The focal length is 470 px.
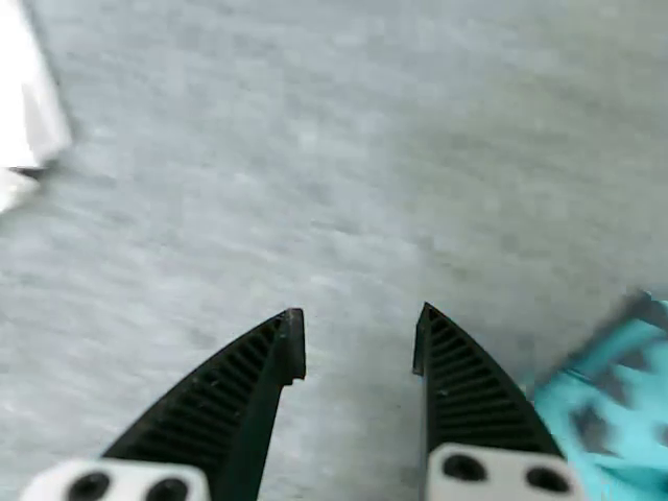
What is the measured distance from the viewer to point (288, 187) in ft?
0.56

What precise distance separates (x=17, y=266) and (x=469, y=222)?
0.565 feet

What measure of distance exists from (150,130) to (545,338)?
0.568 ft

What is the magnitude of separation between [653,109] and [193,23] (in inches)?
6.22

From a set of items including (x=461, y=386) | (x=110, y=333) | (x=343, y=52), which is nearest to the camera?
(x=461, y=386)

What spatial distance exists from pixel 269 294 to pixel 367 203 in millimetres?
53

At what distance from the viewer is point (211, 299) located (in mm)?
188

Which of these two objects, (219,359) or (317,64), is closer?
(219,359)

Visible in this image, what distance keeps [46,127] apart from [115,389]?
4.39 inches

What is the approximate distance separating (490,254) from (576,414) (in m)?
0.08

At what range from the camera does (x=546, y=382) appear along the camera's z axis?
20.4 cm

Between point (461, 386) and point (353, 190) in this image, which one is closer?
point (461, 386)

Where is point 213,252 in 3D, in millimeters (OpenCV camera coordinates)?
(-41, 3, 180)

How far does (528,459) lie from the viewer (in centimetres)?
7.5

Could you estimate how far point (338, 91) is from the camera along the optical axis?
16.0cm

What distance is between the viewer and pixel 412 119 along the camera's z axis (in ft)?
0.54

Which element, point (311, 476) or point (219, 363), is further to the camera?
point (311, 476)

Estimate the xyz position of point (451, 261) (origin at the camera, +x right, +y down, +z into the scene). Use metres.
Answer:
(0.050, 0.006, 0.183)

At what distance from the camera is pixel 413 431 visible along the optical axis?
0.21 meters

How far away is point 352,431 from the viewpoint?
0.705 ft

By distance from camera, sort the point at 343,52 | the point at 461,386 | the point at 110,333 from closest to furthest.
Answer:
the point at 461,386 → the point at 343,52 → the point at 110,333

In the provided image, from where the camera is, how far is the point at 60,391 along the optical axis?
20.5 cm

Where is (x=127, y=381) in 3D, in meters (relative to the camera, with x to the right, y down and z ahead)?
(-0.083, 0.058, 0.203)
